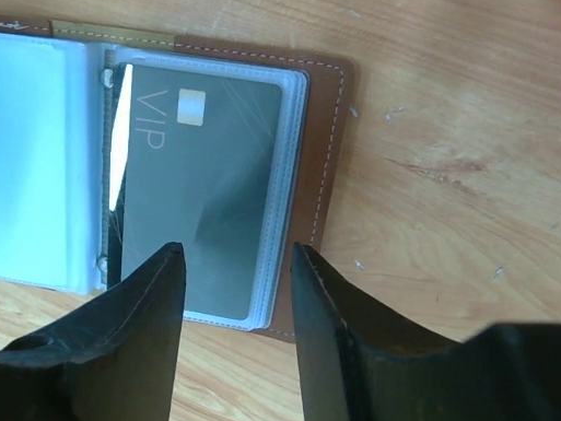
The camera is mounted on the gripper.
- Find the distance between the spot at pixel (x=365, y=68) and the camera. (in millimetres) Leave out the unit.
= 147
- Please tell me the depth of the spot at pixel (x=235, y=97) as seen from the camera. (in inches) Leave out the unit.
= 5.7
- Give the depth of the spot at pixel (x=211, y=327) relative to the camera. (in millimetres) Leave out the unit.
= 188
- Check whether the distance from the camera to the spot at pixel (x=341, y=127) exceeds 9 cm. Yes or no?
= yes
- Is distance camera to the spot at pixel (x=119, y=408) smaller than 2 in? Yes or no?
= no
